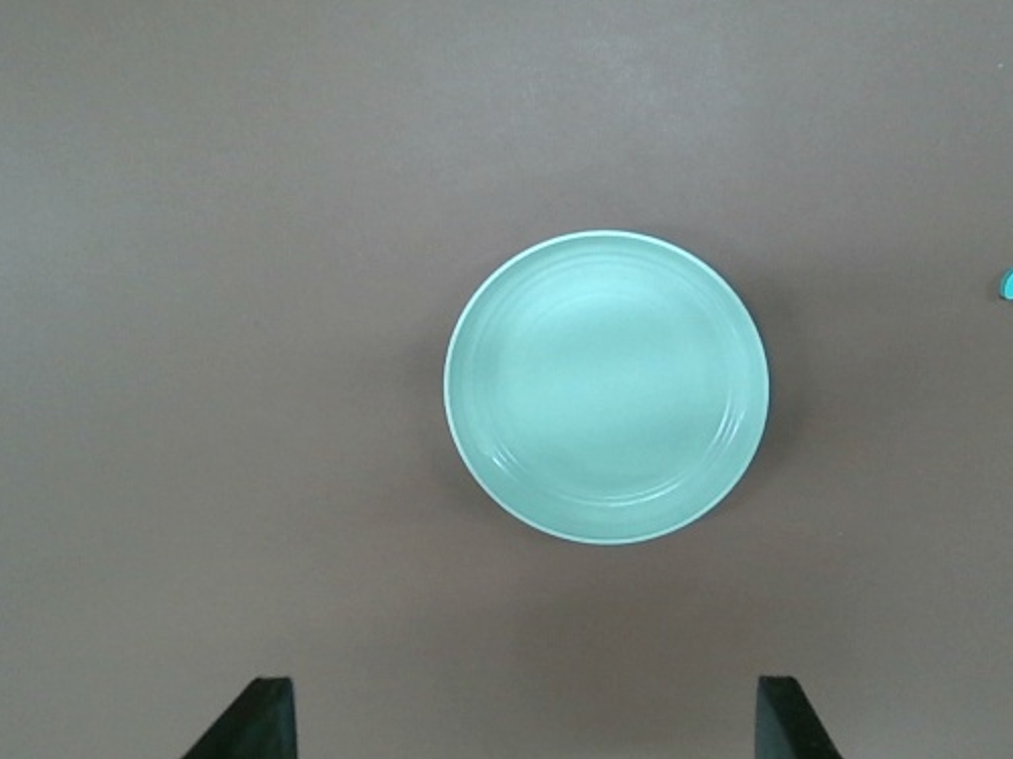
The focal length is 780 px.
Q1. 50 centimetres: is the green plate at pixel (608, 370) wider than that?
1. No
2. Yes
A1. 1. No

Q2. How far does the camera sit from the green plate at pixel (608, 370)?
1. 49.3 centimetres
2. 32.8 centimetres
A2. 1. 49.3 centimetres

